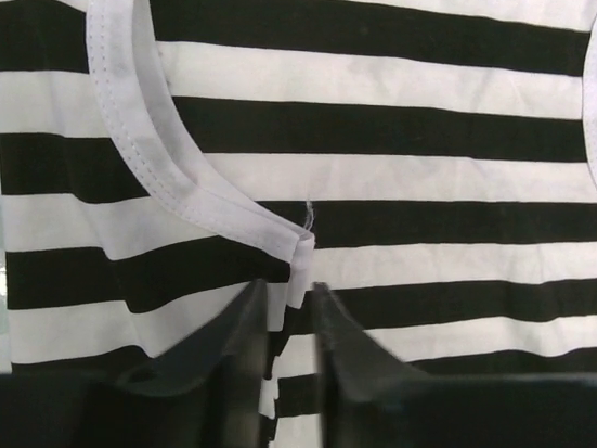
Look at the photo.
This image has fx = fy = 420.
camera-to-point at [21, 152] distance:
0.145 m
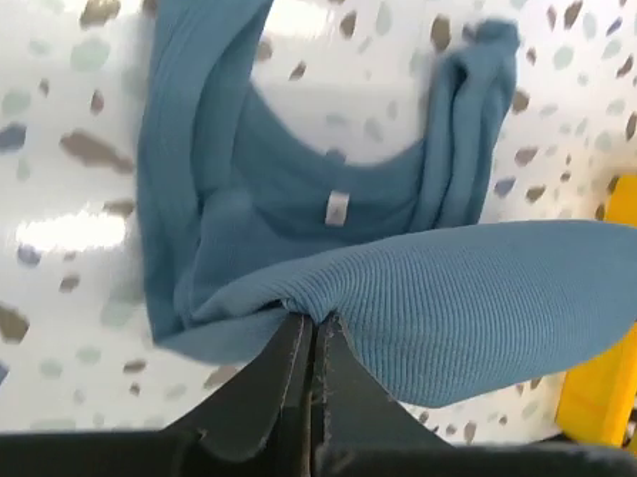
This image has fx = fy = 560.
camera-to-point at [136, 422] distance:
0.285 m
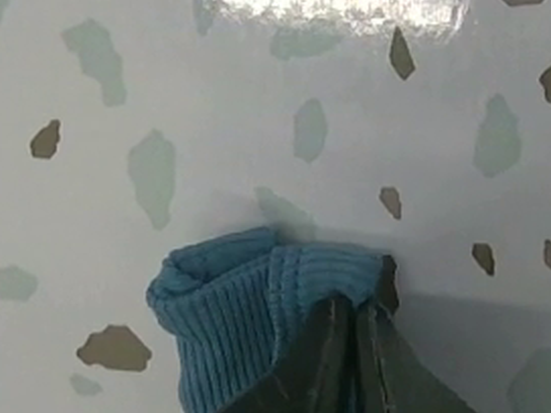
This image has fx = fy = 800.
camera-to-point at [67, 152] distance:
0.174 m
